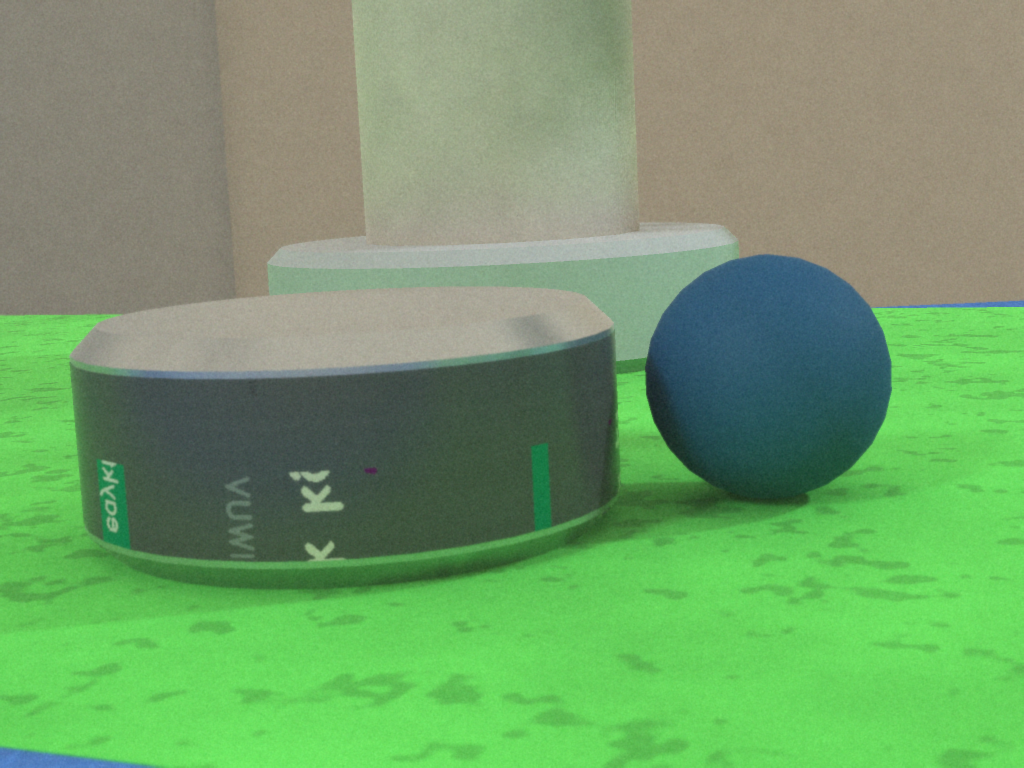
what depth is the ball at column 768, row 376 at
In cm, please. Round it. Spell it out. Twenty-four centimetres
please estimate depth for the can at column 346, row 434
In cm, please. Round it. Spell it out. Twenty-one centimetres
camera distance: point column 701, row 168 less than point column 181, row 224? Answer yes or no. Yes
